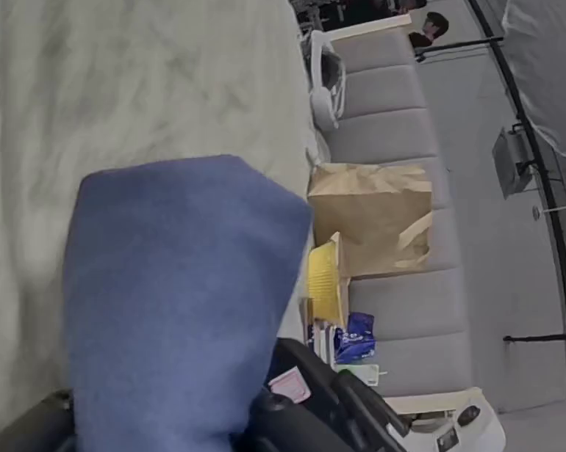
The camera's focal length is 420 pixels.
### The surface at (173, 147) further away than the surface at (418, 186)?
No.

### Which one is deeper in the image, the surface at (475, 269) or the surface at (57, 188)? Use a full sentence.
Comparing the surface at (475, 269) and the surface at (57, 188), the more distant object is the surface at (475, 269).

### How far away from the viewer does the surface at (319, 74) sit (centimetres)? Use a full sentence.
Relative to the camera, the surface at (319, 74) sits at a depth of 109.4 centimetres.

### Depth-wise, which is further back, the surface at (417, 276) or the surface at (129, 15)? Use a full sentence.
Of the surface at (417, 276) and the surface at (129, 15), the more remote from the camera is the surface at (417, 276).

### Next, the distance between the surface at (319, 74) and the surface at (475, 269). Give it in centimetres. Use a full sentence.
The real-world distance between the surface at (319, 74) and the surface at (475, 269) is approximately 553.7 centimetres.

